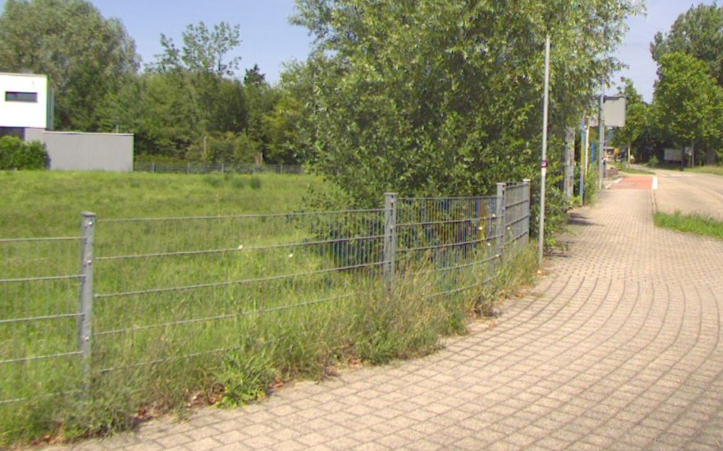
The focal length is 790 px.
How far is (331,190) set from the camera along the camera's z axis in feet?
36.3

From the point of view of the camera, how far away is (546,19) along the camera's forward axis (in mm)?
11112

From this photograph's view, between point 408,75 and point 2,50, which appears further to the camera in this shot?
point 2,50

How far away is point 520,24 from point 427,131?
2.34 metres

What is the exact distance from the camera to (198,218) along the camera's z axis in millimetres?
25563

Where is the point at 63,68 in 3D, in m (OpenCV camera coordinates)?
(-28.53, -14.65, 77.30)

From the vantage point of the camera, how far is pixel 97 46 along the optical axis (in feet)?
255

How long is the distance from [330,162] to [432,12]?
98.6 inches

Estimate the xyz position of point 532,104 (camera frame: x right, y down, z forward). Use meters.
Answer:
(2.90, -1.95, 12.95)

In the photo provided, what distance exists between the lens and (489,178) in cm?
1106

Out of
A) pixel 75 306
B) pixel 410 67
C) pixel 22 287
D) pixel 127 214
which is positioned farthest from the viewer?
pixel 127 214

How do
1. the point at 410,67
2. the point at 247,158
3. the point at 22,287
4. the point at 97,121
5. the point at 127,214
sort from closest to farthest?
1. the point at 410,67
2. the point at 22,287
3. the point at 127,214
4. the point at 247,158
5. the point at 97,121

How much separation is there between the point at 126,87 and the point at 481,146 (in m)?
66.7

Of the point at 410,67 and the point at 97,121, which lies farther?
the point at 97,121

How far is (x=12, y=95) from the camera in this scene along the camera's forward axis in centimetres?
5844

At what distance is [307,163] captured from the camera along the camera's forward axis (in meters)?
12.1

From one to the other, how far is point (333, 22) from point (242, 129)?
55.4 m

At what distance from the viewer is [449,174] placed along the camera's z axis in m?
10.7

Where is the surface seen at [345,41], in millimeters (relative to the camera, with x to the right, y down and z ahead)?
(-260, -3013, 13215)

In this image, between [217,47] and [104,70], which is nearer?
[217,47]

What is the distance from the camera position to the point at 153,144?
73847 millimetres

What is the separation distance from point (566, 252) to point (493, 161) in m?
1.69

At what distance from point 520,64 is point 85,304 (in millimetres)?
6664
